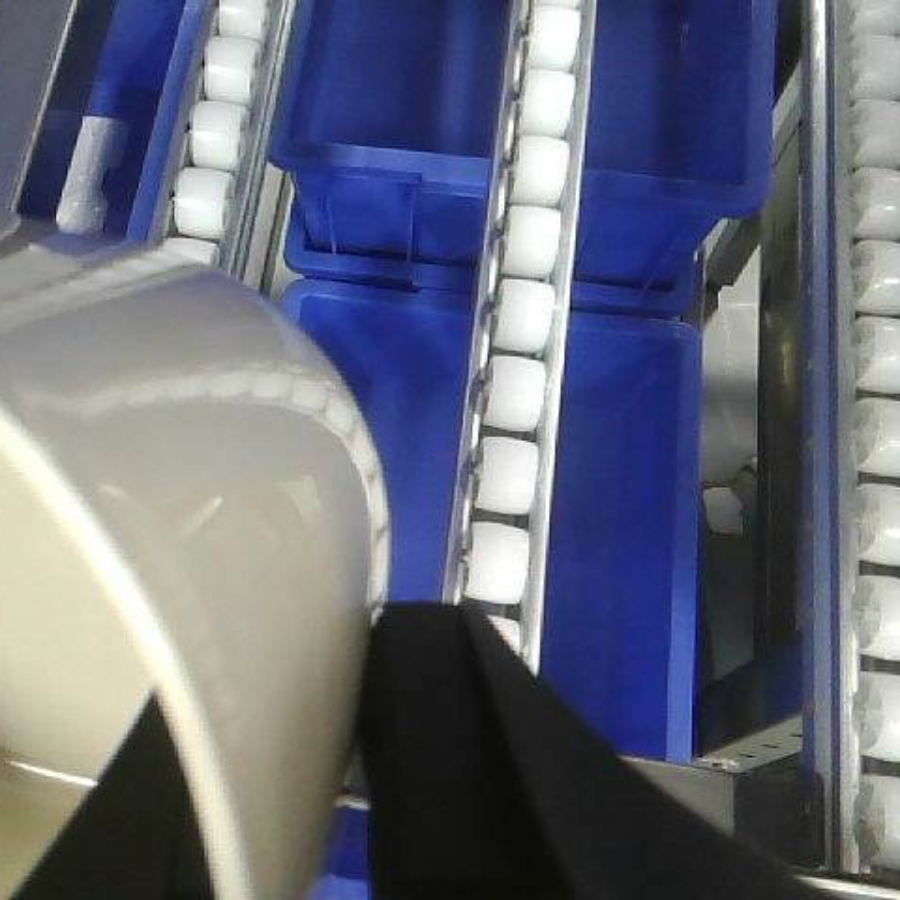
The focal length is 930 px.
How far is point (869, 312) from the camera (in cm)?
38.9
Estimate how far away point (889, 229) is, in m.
0.398
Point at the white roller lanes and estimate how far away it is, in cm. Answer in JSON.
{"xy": [520, 336], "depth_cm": 38.3}
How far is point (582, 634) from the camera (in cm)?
76.7
